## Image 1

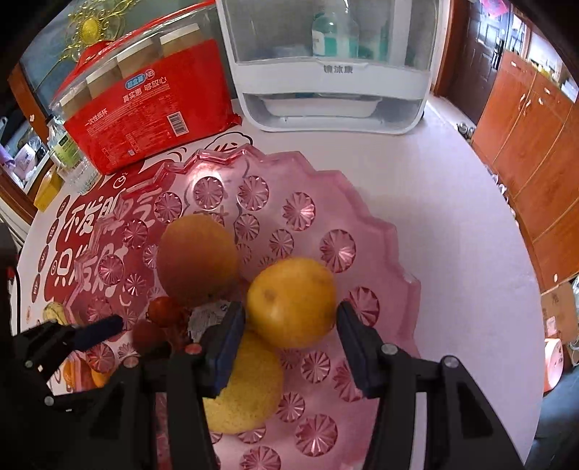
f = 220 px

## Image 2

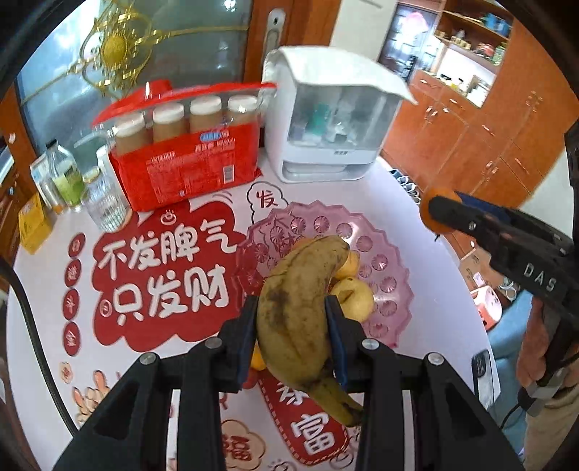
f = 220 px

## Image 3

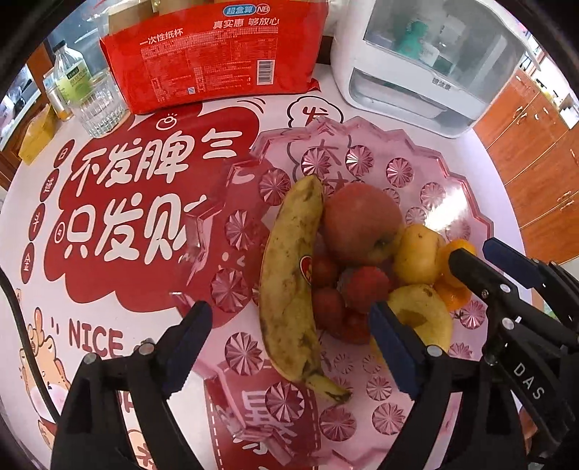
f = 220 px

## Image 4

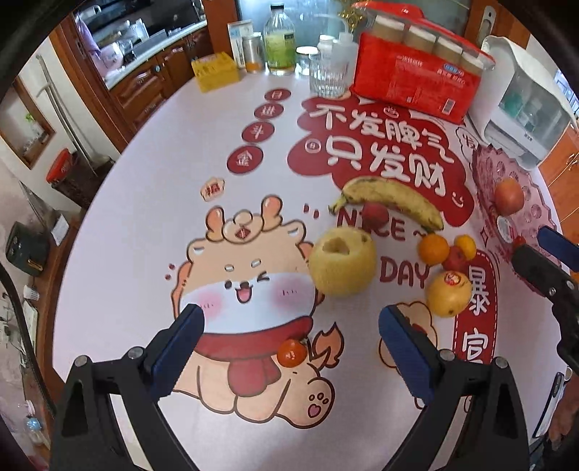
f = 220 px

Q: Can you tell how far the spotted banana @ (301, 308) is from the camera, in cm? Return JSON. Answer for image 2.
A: {"value_cm": 9.8}
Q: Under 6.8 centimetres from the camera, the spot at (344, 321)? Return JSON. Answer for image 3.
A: {"value": false}
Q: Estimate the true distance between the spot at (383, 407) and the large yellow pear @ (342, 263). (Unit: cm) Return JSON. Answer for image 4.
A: {"value_cm": 17.6}
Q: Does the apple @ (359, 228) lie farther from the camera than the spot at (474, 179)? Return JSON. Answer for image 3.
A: {"value": false}
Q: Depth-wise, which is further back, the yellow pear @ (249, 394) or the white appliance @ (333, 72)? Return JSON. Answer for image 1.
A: {"value": "white appliance"}
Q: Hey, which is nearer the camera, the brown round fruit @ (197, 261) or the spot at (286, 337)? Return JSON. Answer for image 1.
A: {"value": "spot at (286, 337)"}
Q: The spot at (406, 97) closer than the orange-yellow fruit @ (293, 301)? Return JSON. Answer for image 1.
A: {"value": false}
